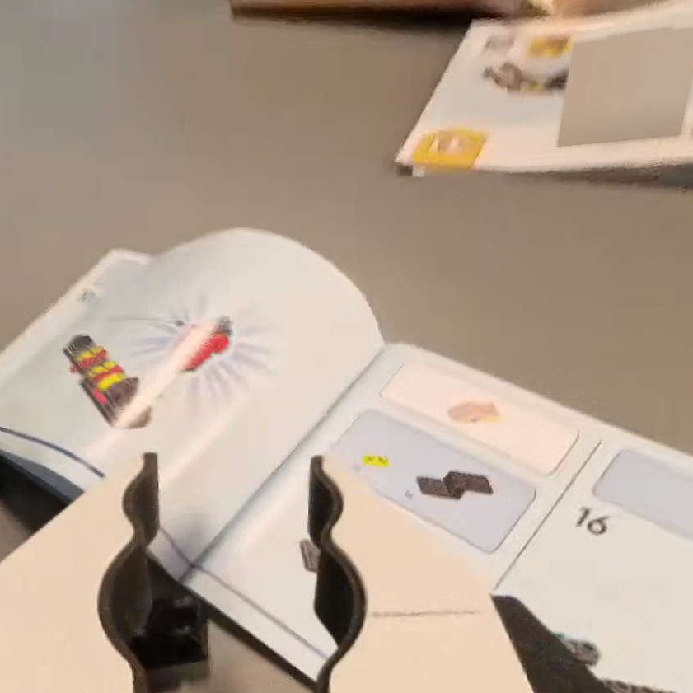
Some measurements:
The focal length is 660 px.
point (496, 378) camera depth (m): 0.213
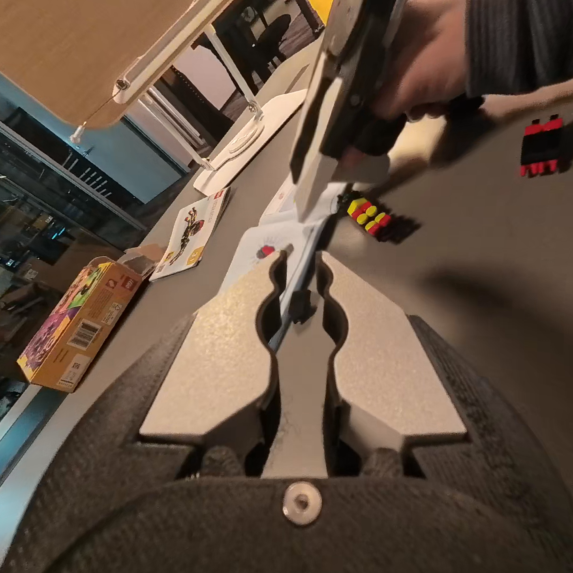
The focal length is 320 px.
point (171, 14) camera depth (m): 0.434
